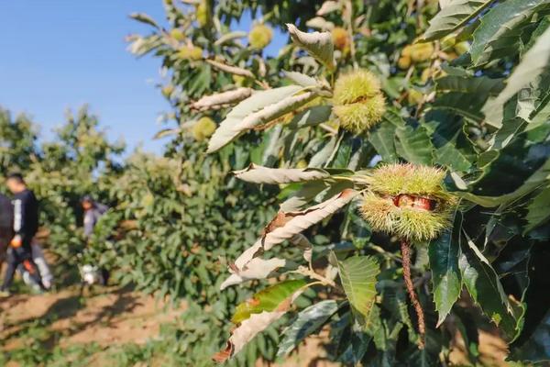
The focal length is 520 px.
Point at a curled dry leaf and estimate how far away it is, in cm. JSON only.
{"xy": [294, 225], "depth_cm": 44.0}
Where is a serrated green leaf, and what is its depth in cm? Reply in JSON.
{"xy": [446, 269], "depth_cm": 43.3}
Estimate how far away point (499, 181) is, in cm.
32.9
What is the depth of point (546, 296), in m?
0.422
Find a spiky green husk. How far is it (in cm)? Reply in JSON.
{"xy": [408, 214], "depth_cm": 42.9}
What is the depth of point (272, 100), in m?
0.561
